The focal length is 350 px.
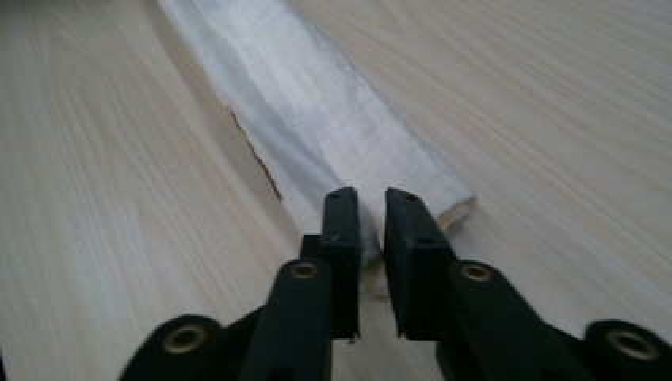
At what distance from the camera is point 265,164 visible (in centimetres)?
15.5

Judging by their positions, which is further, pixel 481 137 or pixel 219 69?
pixel 219 69

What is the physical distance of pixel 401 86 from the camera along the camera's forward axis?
0.602 feet

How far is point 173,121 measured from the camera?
0.599 ft

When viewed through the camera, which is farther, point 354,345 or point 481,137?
point 481,137

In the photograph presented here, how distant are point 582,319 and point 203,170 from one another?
0.169m

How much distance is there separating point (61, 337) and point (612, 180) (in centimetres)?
23.7

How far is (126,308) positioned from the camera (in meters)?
0.137

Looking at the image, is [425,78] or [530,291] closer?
[530,291]

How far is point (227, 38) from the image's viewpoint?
0.629 ft

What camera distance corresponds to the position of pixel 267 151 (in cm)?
15.8

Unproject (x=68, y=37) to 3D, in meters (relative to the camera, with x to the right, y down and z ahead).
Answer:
(-0.175, -0.100, 0.224)

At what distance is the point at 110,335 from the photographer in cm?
13.2

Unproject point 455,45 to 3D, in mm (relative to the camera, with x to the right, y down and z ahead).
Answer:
(68, -83, 196)

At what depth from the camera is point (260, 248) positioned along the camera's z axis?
0.476ft

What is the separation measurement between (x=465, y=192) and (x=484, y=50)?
0.390 feet
